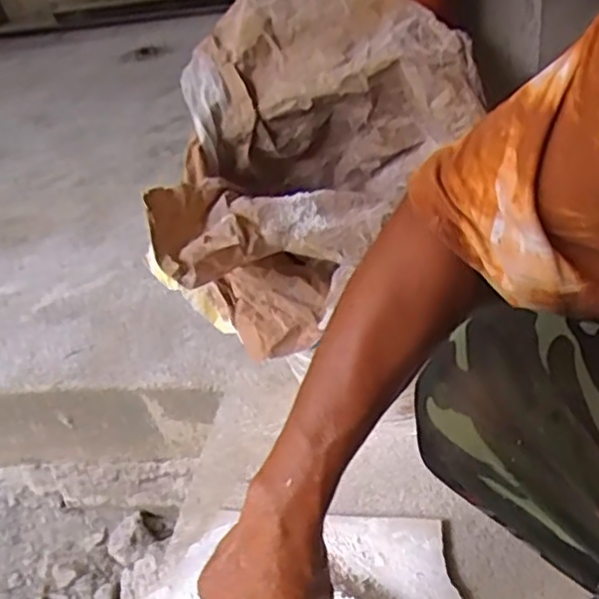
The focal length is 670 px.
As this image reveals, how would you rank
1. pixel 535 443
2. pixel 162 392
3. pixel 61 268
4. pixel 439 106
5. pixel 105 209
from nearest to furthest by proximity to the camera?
pixel 535 443 < pixel 439 106 < pixel 162 392 < pixel 61 268 < pixel 105 209

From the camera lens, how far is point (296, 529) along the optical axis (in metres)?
0.42

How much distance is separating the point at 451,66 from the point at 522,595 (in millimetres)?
541

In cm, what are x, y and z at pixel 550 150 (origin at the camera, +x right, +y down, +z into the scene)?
(13.3, -7.7, 36.0)

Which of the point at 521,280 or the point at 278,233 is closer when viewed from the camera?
the point at 521,280

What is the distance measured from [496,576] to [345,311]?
39.5cm

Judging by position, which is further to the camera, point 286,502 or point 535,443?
point 286,502

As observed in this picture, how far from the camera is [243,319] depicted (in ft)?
2.40

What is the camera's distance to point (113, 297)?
49.24 inches

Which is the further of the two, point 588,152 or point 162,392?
point 162,392

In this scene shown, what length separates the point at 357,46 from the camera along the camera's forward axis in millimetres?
746

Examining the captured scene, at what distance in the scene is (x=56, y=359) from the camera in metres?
1.13

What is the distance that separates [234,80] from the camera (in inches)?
29.65

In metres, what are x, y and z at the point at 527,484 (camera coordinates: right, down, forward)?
(0.123, 0.099, 0.342)

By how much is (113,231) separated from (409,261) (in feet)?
3.67

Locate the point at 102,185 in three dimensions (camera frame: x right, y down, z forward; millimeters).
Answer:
(-438, -245, 1664)

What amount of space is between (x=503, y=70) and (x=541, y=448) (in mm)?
683

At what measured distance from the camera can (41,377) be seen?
3.590ft

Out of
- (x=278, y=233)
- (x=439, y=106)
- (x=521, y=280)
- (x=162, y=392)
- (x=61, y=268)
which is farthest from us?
(x=61, y=268)

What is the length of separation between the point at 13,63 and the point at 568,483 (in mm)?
2742

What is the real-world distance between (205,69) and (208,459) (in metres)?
0.47

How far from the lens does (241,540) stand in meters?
0.43

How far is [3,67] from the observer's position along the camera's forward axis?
2.61 m
